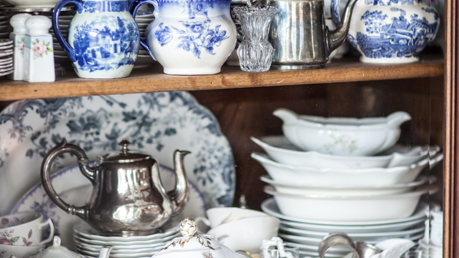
Can you estimate how long the pewter teapot with dome lid at [123, 190] is?
(A) 0.43 metres (B) 0.24 metres
=> (B) 0.24 metres
Let me know the depth of the white serving bowl at [322, 160].
(A) 1.11 metres (B) 0.72 metres (C) 0.46 metres (D) 1.73 metres
=> (D) 1.73 metres
Measure longest side of the white serving bowl at [322, 160].
(A) 0.31 metres (B) 0.47 metres
=> (A) 0.31 metres
